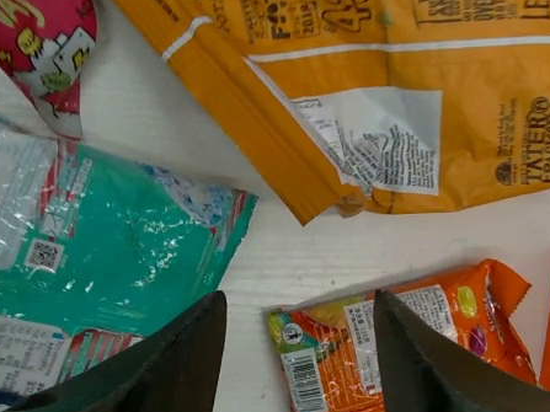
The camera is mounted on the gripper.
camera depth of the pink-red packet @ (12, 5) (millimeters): 191
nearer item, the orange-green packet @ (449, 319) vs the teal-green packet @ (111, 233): teal-green packet
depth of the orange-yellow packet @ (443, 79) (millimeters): 242
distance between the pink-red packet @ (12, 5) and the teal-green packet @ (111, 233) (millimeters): 94
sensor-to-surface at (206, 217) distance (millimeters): 229
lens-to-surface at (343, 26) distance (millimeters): 243
